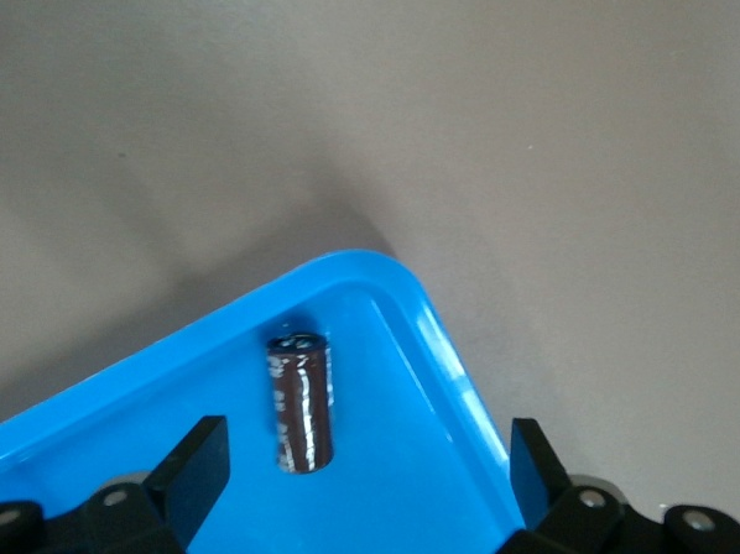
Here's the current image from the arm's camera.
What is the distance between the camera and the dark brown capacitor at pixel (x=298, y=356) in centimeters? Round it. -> Roughly 21cm.
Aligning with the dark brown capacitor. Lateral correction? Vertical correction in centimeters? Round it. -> Adjust 3cm to the left and 2cm up.
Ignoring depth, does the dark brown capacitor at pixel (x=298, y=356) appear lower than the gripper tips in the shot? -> No.
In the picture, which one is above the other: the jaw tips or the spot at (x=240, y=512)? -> In the picture, the jaw tips are above the spot at (x=240, y=512).
